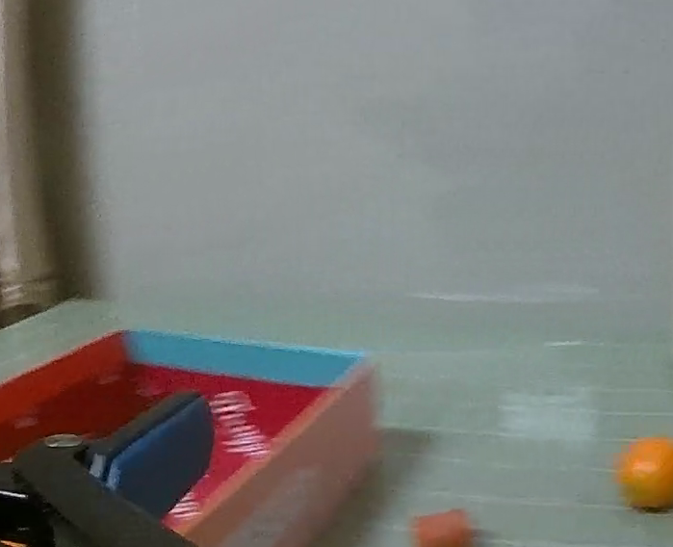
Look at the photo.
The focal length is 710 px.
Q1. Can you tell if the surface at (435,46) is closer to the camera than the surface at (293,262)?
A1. yes

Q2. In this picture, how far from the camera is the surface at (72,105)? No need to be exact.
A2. 75 cm.

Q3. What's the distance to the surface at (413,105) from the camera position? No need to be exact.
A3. About 57 cm from the camera.

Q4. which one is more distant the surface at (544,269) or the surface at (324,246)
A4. I think the surface at (324,246).

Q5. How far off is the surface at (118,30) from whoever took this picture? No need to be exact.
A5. Its depth is about 70 cm.

